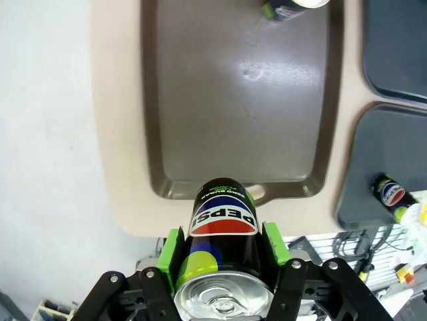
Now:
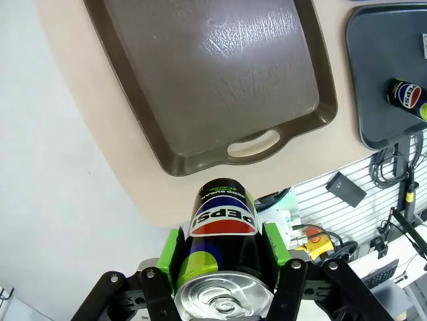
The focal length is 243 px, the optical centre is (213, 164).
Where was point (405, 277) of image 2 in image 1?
out of view
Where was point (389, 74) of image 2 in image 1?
[381, 169]
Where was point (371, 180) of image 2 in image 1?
[331, 252]
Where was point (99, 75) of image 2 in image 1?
[124, 78]
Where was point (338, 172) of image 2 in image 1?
[303, 236]
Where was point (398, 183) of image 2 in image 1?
[355, 261]
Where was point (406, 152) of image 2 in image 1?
[372, 236]
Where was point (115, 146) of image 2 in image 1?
[114, 147]
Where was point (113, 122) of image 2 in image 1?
[120, 126]
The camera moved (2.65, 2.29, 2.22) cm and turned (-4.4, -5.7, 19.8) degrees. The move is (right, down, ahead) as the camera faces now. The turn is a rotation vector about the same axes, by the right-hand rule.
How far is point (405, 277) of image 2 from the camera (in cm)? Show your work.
In image 1: out of view, so can't triangulate
Depth by eye: about 87.4 cm
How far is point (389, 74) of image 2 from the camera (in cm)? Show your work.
In image 1: (381, 169)
Lens distortion: too large to triangulate
Depth by eye: about 33.3 cm
